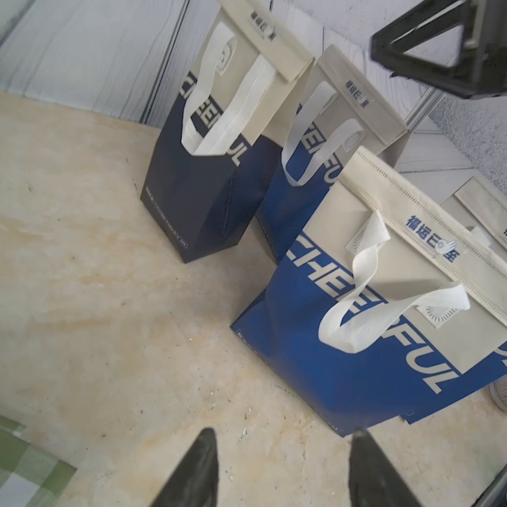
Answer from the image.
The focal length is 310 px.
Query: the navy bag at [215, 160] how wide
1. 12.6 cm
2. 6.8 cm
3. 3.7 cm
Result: 1.
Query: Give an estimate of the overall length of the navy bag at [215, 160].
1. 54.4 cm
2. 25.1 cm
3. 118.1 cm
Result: 2.
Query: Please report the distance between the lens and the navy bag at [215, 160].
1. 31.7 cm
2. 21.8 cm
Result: 1.
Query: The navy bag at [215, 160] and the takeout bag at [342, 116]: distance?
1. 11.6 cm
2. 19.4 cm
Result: 2.
